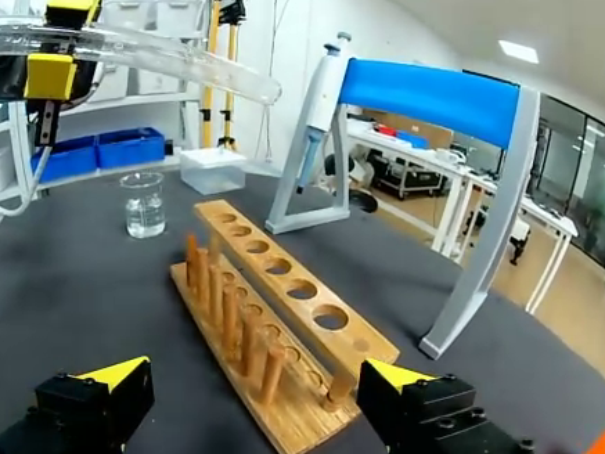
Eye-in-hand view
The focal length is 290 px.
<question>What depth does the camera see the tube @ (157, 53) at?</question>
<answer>119 mm</answer>
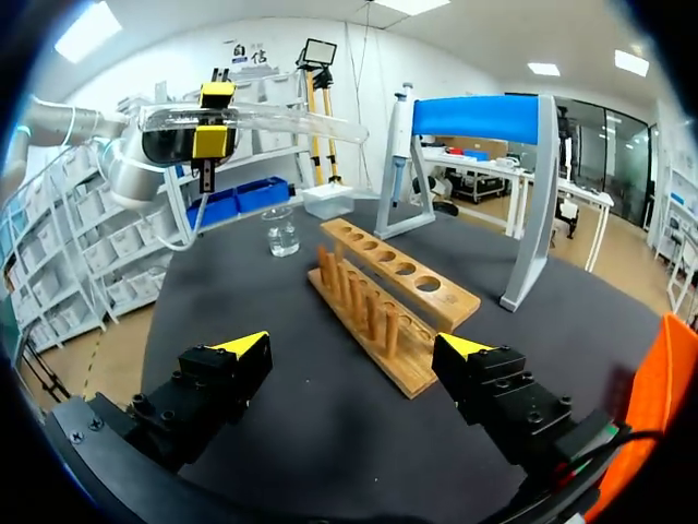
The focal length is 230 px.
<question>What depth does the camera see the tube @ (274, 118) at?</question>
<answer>146 mm</answer>
